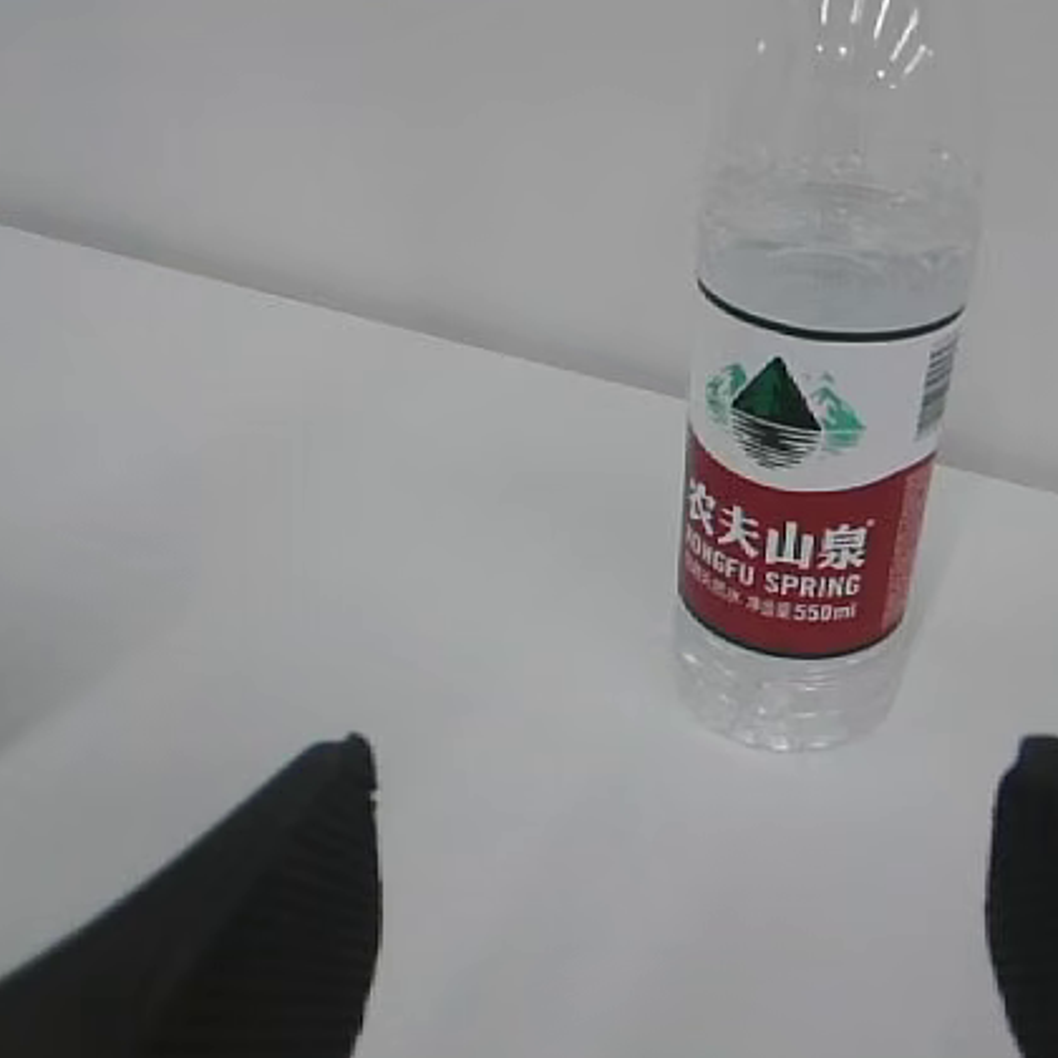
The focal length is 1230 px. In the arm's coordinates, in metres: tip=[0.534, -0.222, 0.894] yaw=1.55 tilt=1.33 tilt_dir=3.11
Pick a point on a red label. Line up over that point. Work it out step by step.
Red label: at (794, 573)
Going straight down, the gripper lands: below the picture
Gap right in the picture ≈ 0.038 m
Gap up in the picture ≈ 0.149 m
Picture right, in the arm's axes = (cos(yaw), sin(yaw)) = (cos(1.55), sin(1.55)) = (0.021, 1.000)
Picture up, in the arm's axes = (-sin(yaw), cos(yaw)) = (-1.000, 0.021)
Move = gap right * picture right + gap up * picture up = 0.038 * (0.021, 1.000) + 0.149 * (-1.000, 0.021) = (-0.148, 0.041) m
New position = tip + move = (0.534, -0.222) + (-0.148, 0.041) = (0.386, -0.181) m
Distance to move = sqrt((-0.148)^2 + 0.041^2) = 0.154 m
Lined up before moving (within 0.02 m)? 0.154 >= 0.02, so no
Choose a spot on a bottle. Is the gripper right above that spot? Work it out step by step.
Bottle: at (840, 200)
Going straight down, the gripper lands: below the picture
Gap right in the picture ≈ 0.038 m
Gap up in the picture ≈ 0.171 m
Picture right, in the arm's axes = (cos(yaw), sin(yaw)) = (cos(1.55), sin(1.55)) = (0.021, 1.000)
Picture up, in the arm's axes = (-sin(yaw), cos(yaw)) = (-1.000, 0.021)
Move = gap right * picture right + gap up * picture up = 0.038 * (0.021, 1.000) + 0.171 * (-1.000, 0.021) = (-0.170, 0.042) m
New position = tip + move = (0.534, -0.222) + (-0.170, 0.042) = (0.364, -0.180) m
Distance to move = sqrt((-0.170)^2 + 0.042^2) = 0.175 m
Lined up (within 0.02 m)? 0.175 >= 0.02, so no
